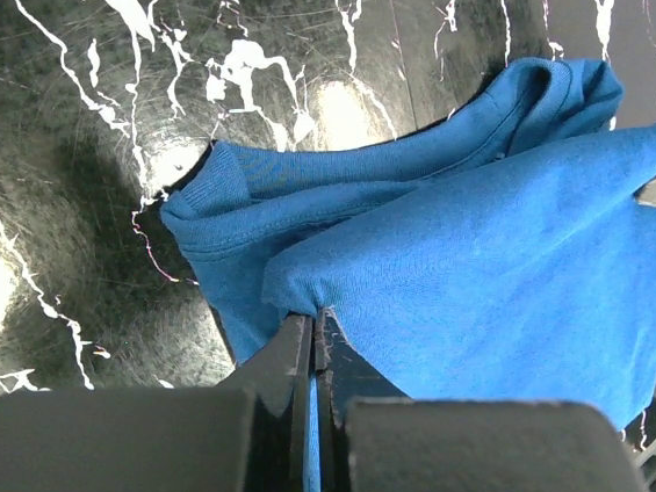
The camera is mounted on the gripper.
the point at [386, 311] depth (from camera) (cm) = 16.2
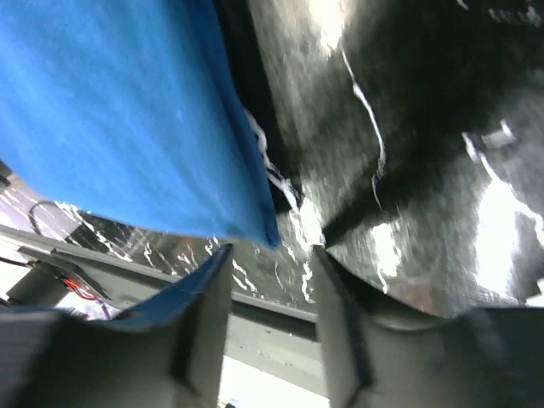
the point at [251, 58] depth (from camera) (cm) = 9.9
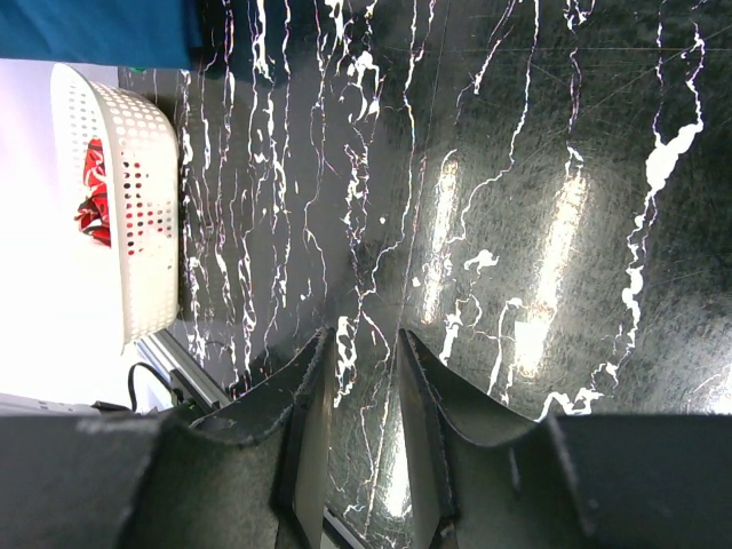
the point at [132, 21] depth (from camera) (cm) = 40.4
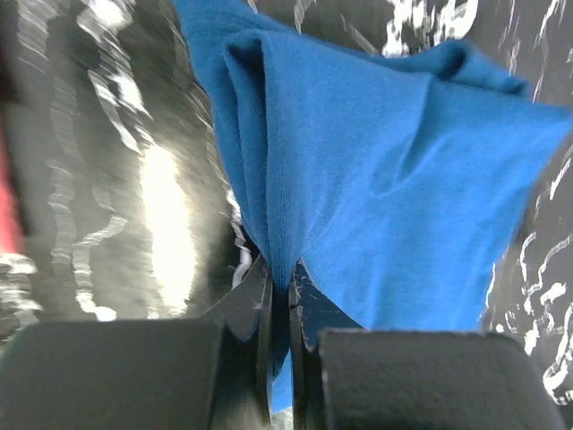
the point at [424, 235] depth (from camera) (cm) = 23.9
